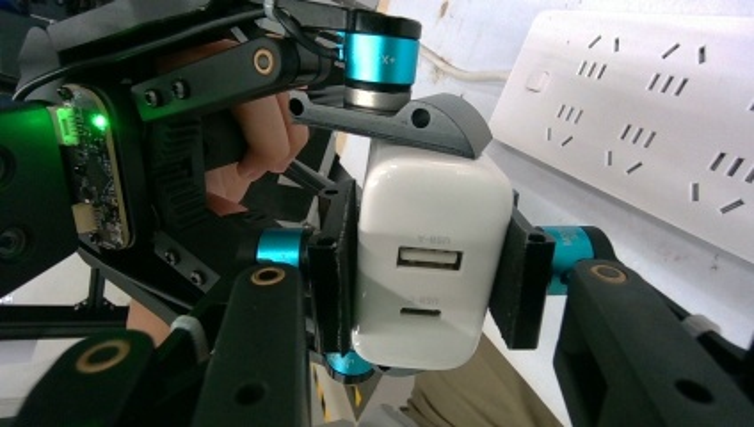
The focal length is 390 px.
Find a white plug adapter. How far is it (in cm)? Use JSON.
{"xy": [438, 196], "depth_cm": 8.4}
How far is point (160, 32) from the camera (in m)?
0.102
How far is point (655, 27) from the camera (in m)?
0.186
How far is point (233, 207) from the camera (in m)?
0.153
